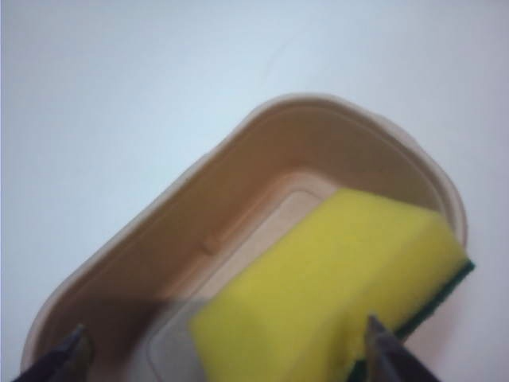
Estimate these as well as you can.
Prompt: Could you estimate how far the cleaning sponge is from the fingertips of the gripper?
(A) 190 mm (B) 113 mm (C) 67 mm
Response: C

